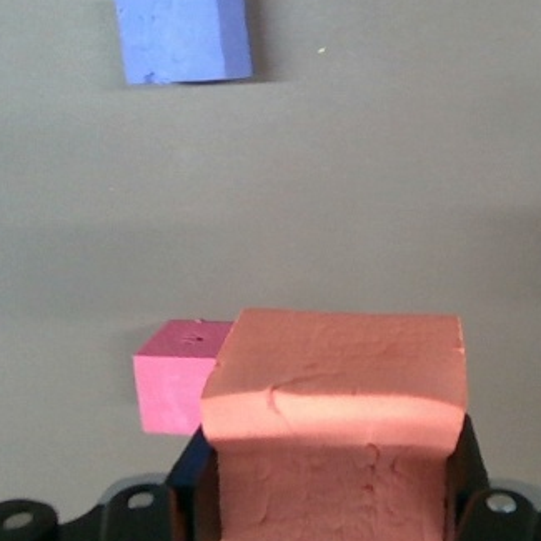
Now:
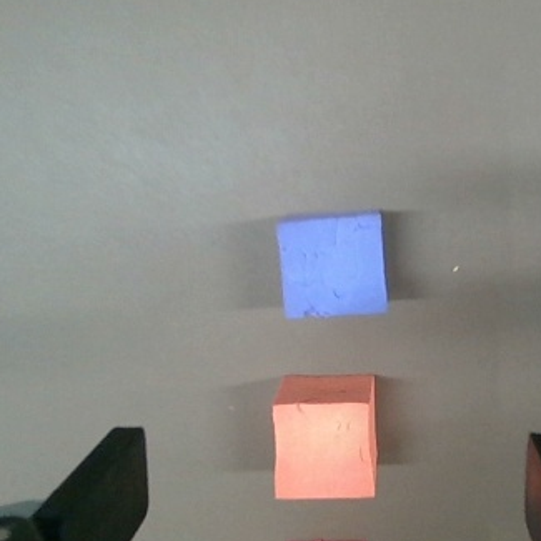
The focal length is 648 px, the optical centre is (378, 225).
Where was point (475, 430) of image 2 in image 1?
[344, 218]
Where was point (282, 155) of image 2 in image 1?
out of view
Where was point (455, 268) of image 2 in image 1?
[320, 50]
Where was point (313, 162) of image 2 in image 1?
out of view
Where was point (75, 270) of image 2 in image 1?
out of view
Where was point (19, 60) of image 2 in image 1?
out of view
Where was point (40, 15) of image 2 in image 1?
out of view
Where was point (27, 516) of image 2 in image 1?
on the gripper
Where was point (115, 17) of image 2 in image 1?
out of view
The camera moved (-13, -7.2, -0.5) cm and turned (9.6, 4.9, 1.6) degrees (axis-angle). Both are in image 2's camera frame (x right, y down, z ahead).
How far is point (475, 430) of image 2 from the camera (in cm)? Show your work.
Match in image 1: (344, 218)
Lens distortion: small
Without the rotation = (344, 218) rotated by (-9.6, -4.9, -1.6) degrees = (288, 330)
Parallax in x = 288 - 475 = -187 px
Pixels from centre = 288 - 378 = -90 px
Depth = (focal length * move right - pixels from centre * move ahead) / parallax = (648 * (-13) - (-90) * (-0.5)) / (-187) = (-8424 - 45) / (-187) = -8469 / (-187) = 45.3 cm
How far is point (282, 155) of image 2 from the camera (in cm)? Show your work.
Match in image 1: out of view, so can't triangulate
Estimated depth: about 43.5 cm
